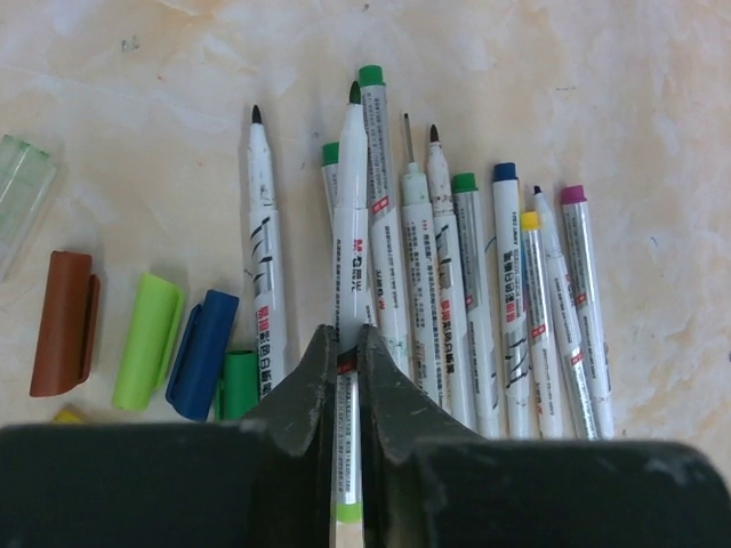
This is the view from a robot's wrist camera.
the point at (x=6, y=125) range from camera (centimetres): 13.8
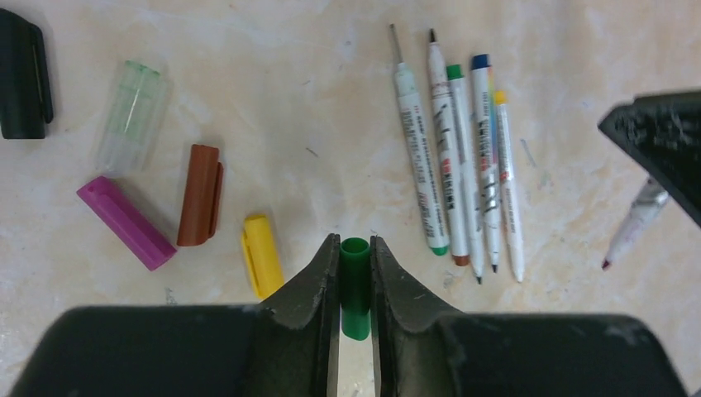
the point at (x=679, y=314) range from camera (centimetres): 36.7
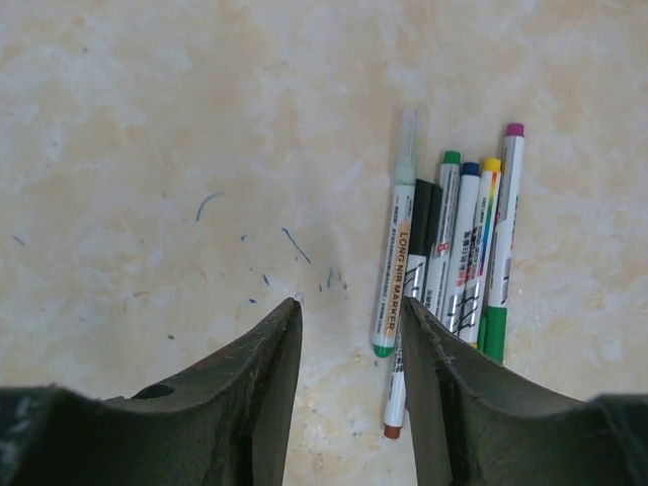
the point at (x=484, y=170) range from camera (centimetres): 23.0
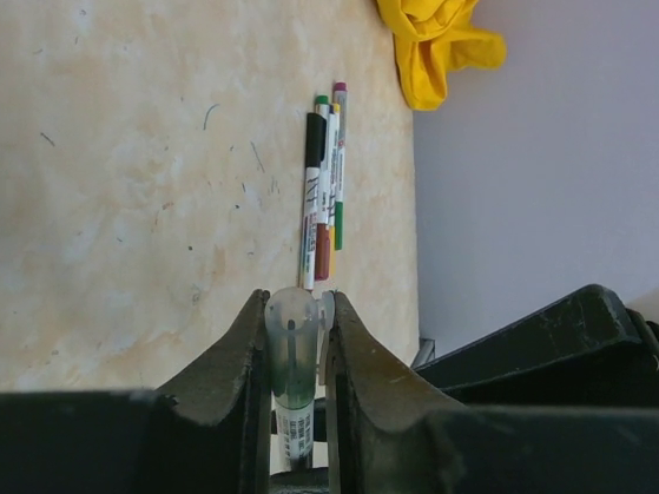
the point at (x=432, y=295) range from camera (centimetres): 79.4
